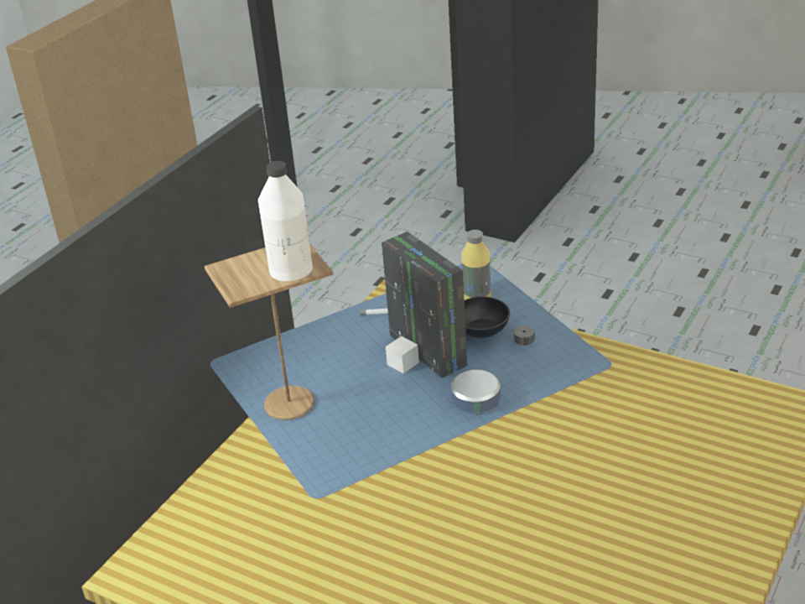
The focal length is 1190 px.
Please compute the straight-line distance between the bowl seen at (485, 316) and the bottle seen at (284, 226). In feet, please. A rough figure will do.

Around 2 feet.

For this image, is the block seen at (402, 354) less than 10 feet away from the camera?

yes

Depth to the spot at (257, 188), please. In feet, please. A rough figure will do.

Close to 8 feet.

